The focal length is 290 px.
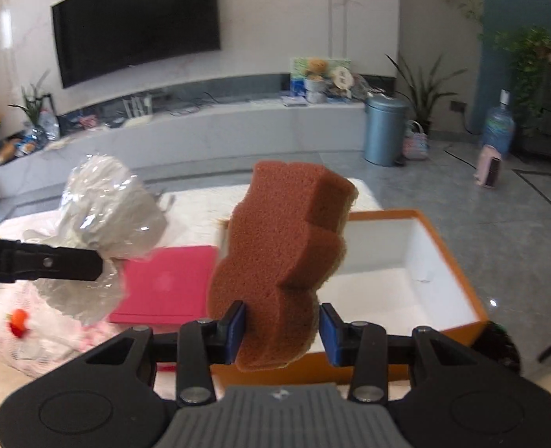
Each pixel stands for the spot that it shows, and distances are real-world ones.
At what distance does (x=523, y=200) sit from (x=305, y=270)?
1.975 m

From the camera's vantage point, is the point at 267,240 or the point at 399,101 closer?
the point at 267,240

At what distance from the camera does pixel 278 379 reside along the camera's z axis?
0.253 m

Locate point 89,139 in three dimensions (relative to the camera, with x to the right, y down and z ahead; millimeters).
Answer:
(-1253, -580, 1643)

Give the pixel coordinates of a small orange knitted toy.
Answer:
(18, 320)

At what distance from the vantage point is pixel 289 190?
0.431 feet

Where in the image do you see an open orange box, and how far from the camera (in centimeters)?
[392, 282], 43.8 centimeters

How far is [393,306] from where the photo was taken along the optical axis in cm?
40.1

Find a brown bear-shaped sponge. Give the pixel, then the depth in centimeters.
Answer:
[284,266], 12.6 centimeters

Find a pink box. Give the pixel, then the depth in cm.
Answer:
(166, 284), 30.6 cm

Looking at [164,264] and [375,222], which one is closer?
[164,264]

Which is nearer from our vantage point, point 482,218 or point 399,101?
point 482,218

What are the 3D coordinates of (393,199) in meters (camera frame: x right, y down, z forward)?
(0.591, -0.127, 1.393)

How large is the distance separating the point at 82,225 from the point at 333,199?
0.137 m

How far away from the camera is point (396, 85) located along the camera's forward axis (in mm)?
1805

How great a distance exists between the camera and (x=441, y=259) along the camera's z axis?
344 millimetres

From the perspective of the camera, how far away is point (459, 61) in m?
1.647

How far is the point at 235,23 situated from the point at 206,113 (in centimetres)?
62.6

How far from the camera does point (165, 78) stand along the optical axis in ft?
5.614

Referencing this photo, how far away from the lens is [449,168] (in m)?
1.658

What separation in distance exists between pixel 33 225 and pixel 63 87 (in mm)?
1549
